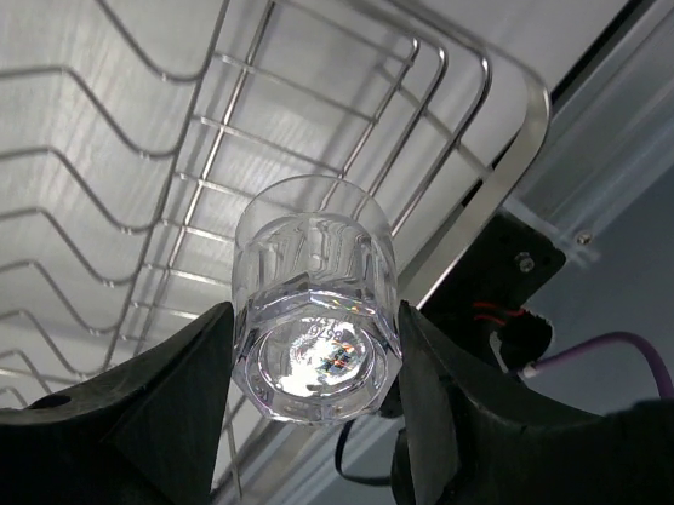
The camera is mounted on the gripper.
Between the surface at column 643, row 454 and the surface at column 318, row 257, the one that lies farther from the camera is the surface at column 318, row 257.
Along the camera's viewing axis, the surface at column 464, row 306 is 332 mm out.
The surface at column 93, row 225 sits 267 mm from the camera.
